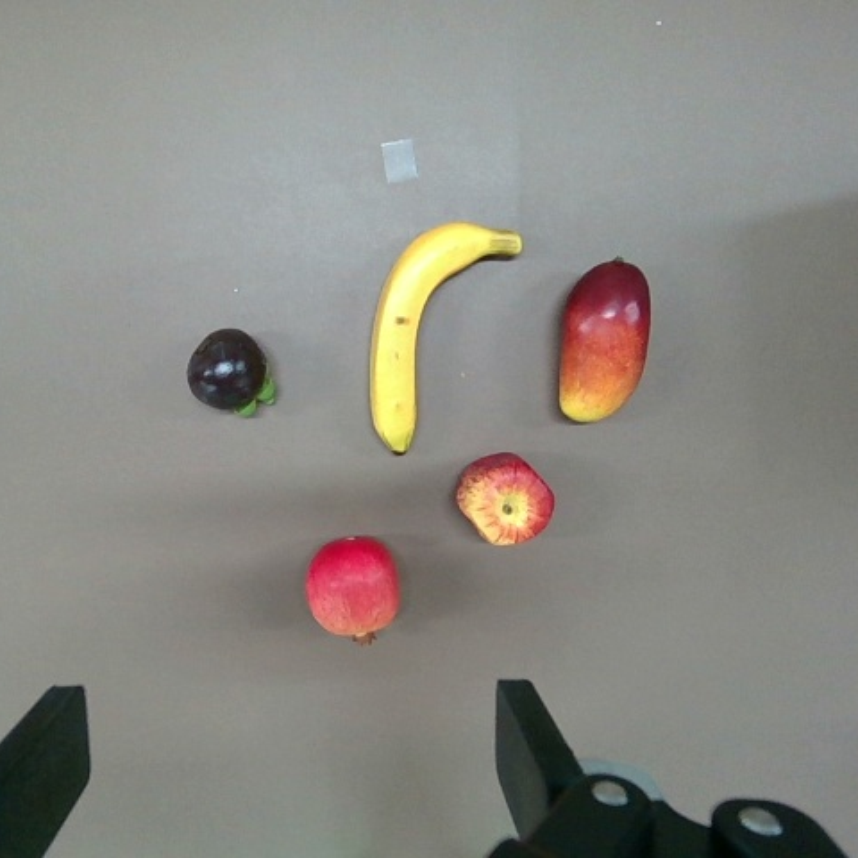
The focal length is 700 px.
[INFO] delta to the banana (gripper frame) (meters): 0.090 right / 0.170 up / 0.367 forward
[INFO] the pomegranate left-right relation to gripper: right
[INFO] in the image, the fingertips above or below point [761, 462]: below
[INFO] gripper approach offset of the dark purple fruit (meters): 0.359
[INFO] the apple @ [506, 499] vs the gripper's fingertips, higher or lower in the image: higher
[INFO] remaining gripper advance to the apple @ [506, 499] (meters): 0.351
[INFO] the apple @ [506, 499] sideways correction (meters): 0.134 right
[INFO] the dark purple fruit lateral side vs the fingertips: left
